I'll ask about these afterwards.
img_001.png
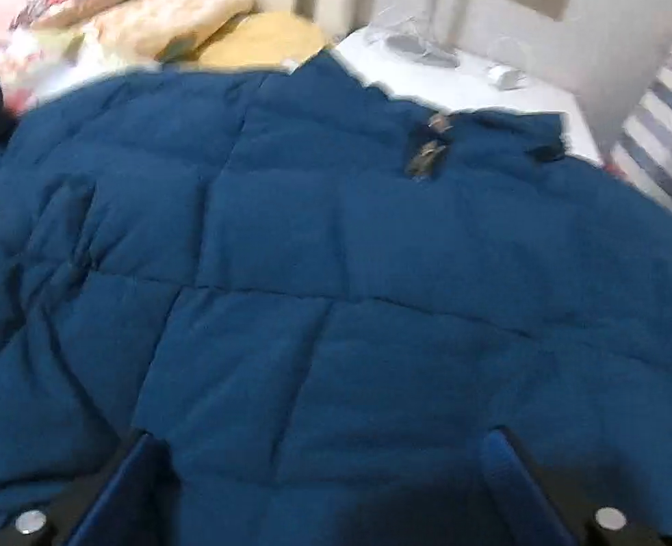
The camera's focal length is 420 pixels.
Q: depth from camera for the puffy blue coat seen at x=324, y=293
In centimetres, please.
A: About 12.7cm
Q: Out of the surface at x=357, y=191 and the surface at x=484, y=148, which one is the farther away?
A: The surface at x=484, y=148
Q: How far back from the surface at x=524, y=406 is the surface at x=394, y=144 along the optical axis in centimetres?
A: About 9.7cm
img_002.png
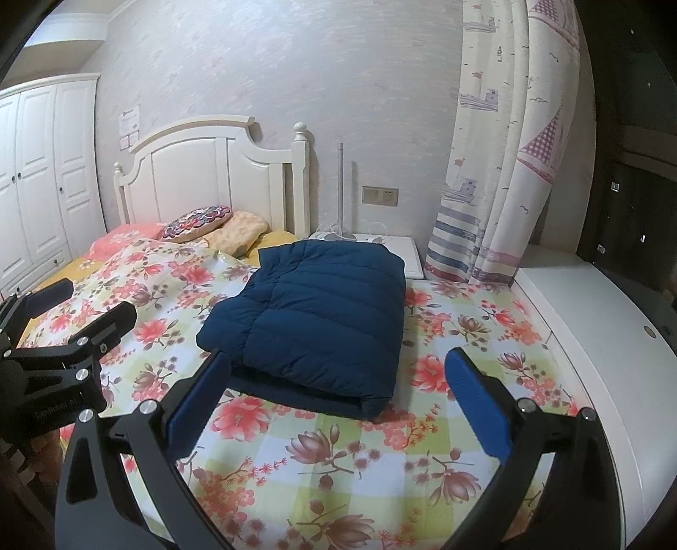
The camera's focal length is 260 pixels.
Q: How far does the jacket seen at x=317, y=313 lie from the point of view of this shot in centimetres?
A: About 31.8cm
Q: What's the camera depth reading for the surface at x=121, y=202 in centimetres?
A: About 139.2cm
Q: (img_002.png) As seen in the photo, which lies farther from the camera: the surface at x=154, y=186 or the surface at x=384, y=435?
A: The surface at x=154, y=186
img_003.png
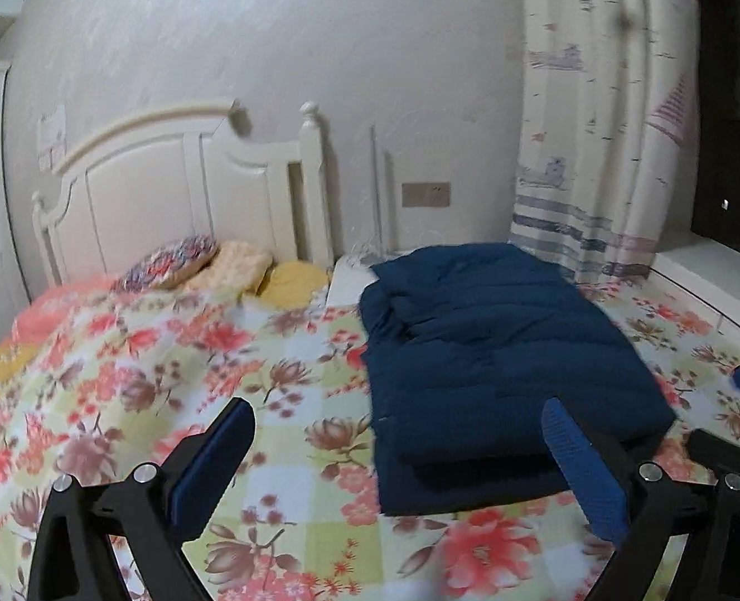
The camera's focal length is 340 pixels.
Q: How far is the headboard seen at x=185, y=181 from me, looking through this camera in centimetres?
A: About 107.8cm
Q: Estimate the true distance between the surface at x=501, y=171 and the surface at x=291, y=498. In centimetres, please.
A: About 121.4cm
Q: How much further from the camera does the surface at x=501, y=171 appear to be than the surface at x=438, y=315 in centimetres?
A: About 85.4cm
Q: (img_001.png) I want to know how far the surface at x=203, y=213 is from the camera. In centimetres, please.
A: About 14.4cm
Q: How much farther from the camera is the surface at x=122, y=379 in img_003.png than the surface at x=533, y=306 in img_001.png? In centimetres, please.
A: 19.2cm
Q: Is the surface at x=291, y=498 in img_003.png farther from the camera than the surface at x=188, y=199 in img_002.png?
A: No
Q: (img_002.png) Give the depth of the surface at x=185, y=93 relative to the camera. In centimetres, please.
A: About 105.2cm
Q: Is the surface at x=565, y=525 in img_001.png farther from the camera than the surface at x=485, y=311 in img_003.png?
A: No
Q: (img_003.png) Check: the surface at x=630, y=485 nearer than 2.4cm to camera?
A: No
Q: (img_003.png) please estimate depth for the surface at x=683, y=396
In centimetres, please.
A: About 26.6cm
